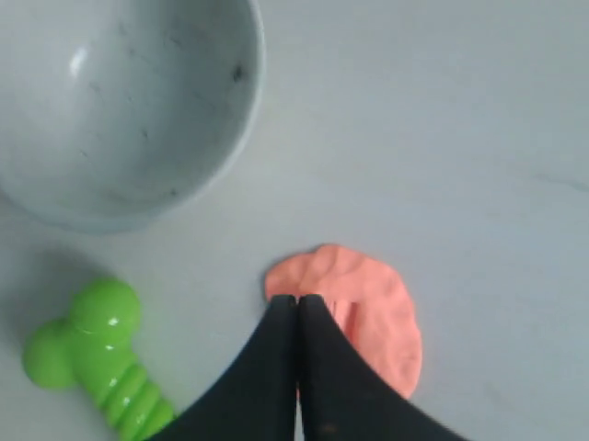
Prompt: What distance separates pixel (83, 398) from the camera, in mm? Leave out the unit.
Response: 230

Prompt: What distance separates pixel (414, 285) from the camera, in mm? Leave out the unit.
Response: 210

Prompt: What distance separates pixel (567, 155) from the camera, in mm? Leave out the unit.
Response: 204

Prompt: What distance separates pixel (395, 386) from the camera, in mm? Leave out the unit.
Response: 200

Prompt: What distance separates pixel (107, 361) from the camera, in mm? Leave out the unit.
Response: 203

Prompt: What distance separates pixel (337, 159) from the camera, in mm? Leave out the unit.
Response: 220

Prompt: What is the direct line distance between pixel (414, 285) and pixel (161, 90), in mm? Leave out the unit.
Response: 156

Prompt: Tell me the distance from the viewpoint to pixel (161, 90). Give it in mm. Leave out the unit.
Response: 229

